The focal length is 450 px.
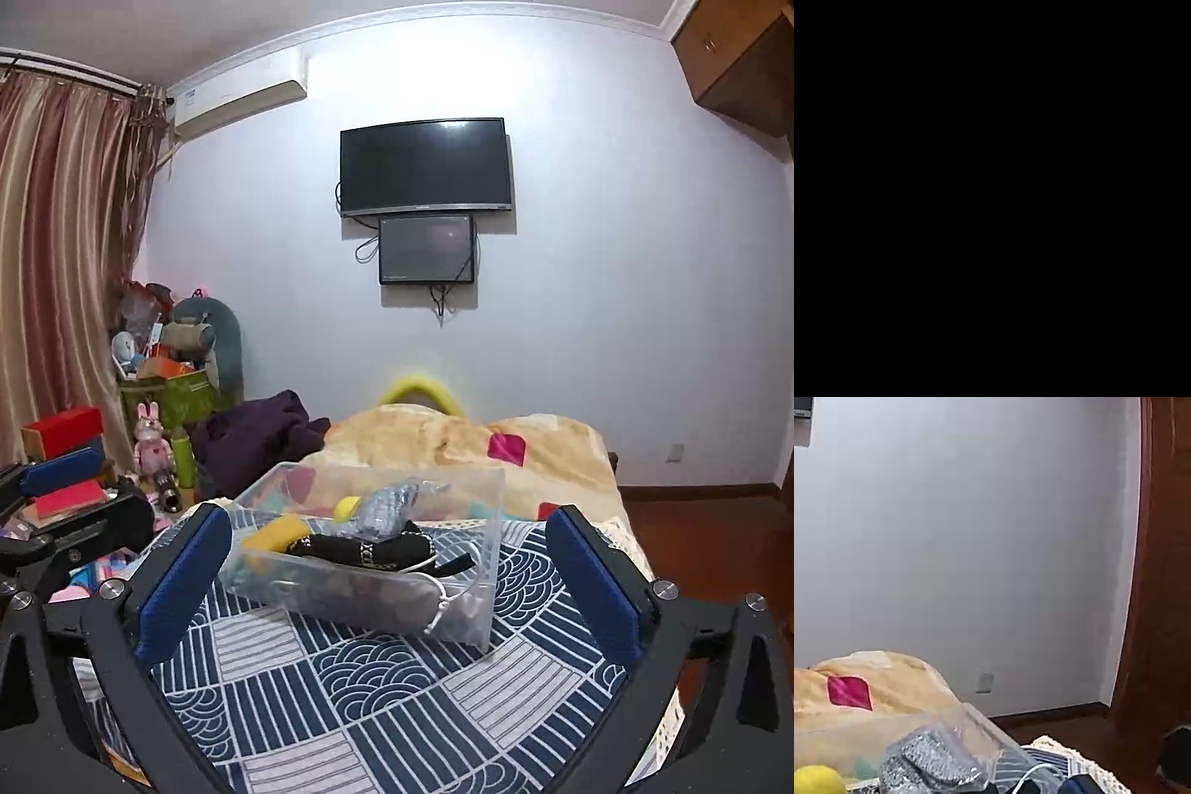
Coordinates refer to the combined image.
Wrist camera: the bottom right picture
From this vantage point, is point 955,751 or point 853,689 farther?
point 853,689

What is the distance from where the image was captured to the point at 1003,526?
2016mm

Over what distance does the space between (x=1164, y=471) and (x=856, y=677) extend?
81.02 inches

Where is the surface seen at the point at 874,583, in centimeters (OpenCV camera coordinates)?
(-45.0, -5.1, 170.1)

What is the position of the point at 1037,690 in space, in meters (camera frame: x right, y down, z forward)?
(0.245, 0.479, 2.303)

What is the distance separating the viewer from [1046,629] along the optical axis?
2264 millimetres

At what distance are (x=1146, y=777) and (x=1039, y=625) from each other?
904 millimetres

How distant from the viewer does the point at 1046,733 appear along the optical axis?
7.418 ft

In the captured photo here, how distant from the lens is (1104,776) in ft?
1.461

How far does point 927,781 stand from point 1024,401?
2.036 meters

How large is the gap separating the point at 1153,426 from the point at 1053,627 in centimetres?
127.4

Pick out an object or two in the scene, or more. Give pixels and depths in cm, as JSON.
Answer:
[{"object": "silver scrubber", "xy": [927, 767], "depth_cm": 26.6}, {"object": "yellow felt ball", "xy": [817, 786], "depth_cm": 29.0}]

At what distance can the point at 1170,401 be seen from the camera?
2.208 meters

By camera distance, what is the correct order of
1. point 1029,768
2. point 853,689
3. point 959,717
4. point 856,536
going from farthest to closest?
point 856,536 → point 853,689 → point 959,717 → point 1029,768

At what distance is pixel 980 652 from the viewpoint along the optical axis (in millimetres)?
2047

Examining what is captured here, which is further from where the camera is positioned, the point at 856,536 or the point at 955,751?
the point at 856,536

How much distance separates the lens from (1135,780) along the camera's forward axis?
187.9 centimetres

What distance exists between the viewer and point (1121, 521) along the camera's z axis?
2.502 meters
